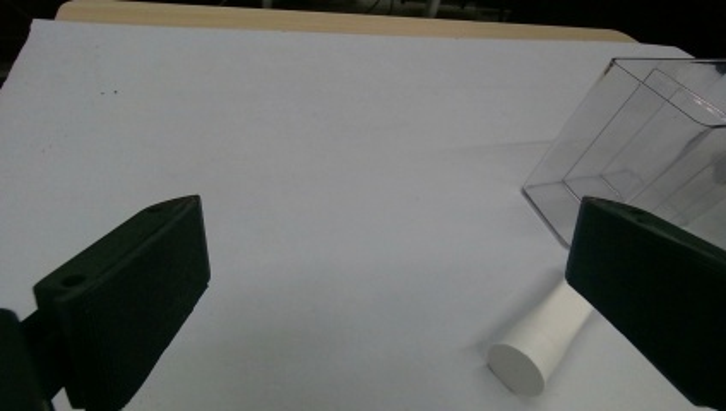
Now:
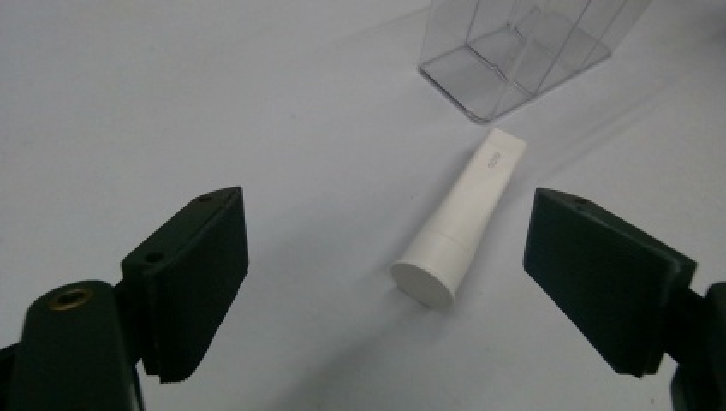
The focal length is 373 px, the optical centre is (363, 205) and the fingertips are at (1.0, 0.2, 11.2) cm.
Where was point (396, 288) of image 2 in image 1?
[485, 367]
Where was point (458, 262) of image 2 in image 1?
[551, 357]
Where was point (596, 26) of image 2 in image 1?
[682, 202]
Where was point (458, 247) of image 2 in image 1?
[552, 345]
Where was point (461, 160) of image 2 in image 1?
[551, 277]
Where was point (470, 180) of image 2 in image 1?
[565, 295]
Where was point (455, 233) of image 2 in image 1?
[550, 333]
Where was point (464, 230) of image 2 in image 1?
[557, 333]
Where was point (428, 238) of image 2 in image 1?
[528, 331]
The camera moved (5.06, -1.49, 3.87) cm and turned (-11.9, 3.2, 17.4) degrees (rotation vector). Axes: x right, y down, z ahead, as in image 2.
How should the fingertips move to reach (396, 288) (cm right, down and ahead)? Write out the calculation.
In image 1: (485, 367)
Lens distortion: small
Corrected for the turn = (485, 367) rotated by (11.9, -3.2, -17.4) degrees = (485, 244)
Disparity in x = 485 - 396 = 89 px
Pixels from centre = 485 - 363 = 122 px
Depth = (focal length * move right - pixels from centre * move ahead) / disparity = (373 * 5.06 - 122 * 3.87) / 89 = (1887.38 - 472.14) / 89 = 1415.24 / 89 = 15.9 cm
Right of the camera = (x - centre x) * depth / focal length = (396 - 363) * 15.9 / 373 = 1.4 cm
Down from the camera = (y - centre y) * depth / focal length = (288 - 205) * 15.9 / 373 = 3.5 cm
From the fingertips = (right, down, depth) - fingertips = (1.4, 3.5, 15.9) - (1.0, 0.2, 11.2) = (0.4, 3.3, 4.7) cm
Between the fingers? no
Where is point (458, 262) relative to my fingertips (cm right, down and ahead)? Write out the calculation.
In image 1: (551, 357)
Lens distortion: small
Corrected for the turn = (551, 357) rotated by (11.9, -3.2, -17.4) degrees = (541, 217)
Disparity in x = 541 - 458 = 83 px
Pixels from centre = 541 - 363 = 178 px
Depth = (focal length * move right - pixels from centre * move ahead) / disparity = (373 * 5.06 - 178 * 3.87) / 83 = (1887.38 - 688.86) / 83 = 1198.52 / 83 = 14.4 cm
Right of the camera = (x - centre x) * depth / focal length = (458 - 363) * 14.4 / 373 = 3.7 cm
Down from the camera = (y - centre y) * depth / focal length = (262 - 205) * 14.4 / 373 = 2.2 cm
From the fingertips = (right, down, depth) - fingertips = (3.7, 2.2, 14.4) - (1.0, 0.2, 11.2) = (2.7, 2.0, 3.2) cm
Between the fingers? no
